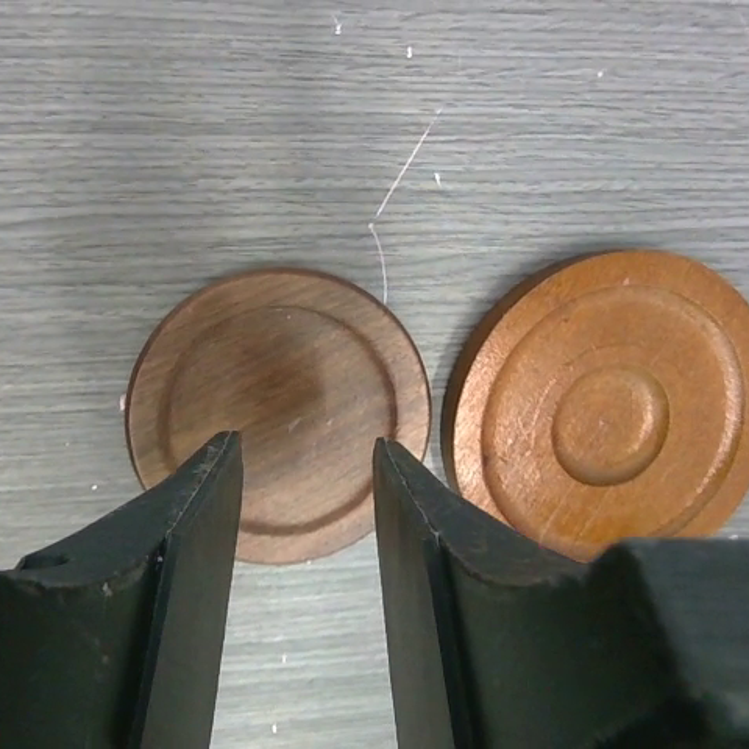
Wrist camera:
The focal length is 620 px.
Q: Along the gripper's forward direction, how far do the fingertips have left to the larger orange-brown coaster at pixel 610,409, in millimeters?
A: Around 34 mm.
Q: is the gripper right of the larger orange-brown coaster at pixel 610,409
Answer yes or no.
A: No.
